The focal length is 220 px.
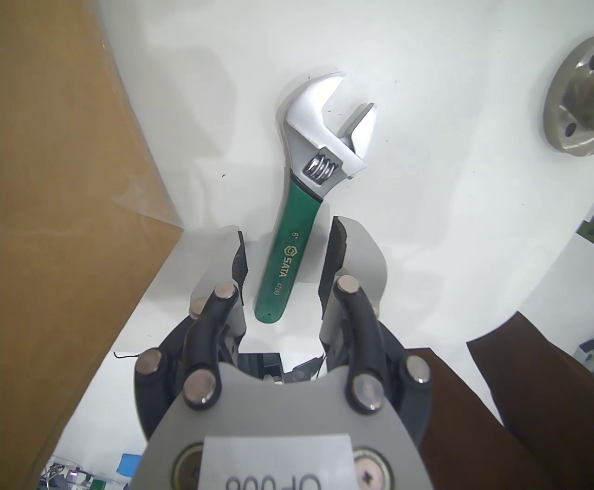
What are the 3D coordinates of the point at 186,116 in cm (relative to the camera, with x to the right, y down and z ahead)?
(-4.6, -5.3, 9.6)

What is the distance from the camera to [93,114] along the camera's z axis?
0.070 metres

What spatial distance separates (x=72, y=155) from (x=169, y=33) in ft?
0.196

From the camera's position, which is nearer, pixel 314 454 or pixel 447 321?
pixel 314 454

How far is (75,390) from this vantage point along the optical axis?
54 millimetres

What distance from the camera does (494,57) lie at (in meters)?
0.082

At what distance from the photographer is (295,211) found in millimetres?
114

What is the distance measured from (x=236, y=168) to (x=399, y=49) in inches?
3.38

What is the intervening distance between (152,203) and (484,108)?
0.523 feet

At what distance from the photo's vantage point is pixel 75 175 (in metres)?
0.062

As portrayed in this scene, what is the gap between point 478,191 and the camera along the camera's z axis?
0.116 metres

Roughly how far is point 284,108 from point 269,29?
2.8cm

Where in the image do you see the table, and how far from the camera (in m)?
[440, 69], 0.086 m

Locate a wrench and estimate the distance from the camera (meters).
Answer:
(303, 199), 0.111 meters

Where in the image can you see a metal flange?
[574, 111]

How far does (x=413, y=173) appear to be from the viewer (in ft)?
0.363

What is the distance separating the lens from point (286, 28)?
7.9cm

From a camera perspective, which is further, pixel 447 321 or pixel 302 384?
pixel 447 321

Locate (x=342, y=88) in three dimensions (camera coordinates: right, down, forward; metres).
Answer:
(0.022, -0.062, 0.091)

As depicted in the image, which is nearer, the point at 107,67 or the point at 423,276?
the point at 107,67
